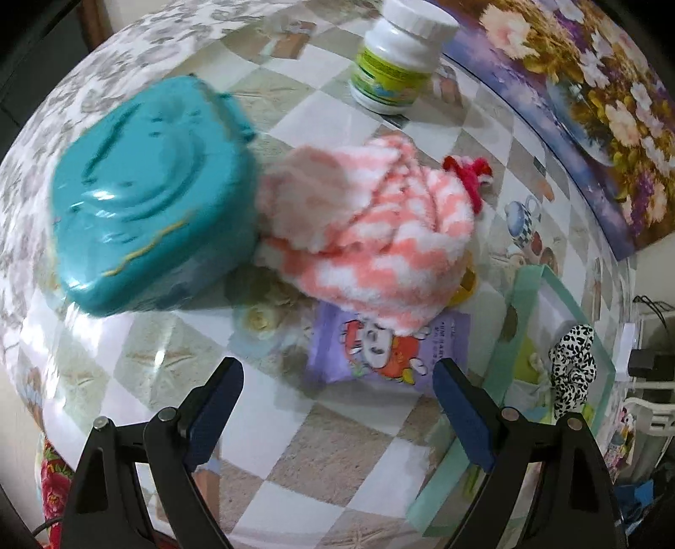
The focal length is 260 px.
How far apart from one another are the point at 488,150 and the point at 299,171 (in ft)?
0.662

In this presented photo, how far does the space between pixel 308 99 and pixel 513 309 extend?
0.760ft

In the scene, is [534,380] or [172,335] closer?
[172,335]

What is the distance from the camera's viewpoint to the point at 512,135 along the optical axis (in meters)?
0.212

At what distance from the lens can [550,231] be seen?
20.5 centimetres

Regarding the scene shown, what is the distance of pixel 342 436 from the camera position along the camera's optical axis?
14.4 cm

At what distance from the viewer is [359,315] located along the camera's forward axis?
0.137 meters

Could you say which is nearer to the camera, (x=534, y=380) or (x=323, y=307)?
(x=323, y=307)

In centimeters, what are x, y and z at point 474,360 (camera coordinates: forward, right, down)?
(16.8, 10.3, 5.2)

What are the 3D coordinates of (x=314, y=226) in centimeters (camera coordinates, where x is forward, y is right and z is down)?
(9.9, -0.8, -2.5)

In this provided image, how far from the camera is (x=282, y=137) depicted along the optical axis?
0.156 m

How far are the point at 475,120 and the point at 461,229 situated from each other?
20.3cm

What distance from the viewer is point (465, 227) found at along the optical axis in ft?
0.343

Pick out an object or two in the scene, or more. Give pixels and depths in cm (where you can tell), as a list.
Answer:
- white pill bottle (400,59)
- teal plastic case (147,199): 5.5 cm
- pink-and-white fuzzy sock (367,237): 10.1 cm
- red bow (468,169): 15.9 cm
- purple tissue pack (387,350): 13.3 cm

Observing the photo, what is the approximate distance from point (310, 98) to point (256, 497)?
0.294 meters

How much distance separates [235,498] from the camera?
12.1 centimetres

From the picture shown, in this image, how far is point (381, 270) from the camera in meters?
0.100

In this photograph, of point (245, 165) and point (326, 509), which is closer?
point (245, 165)
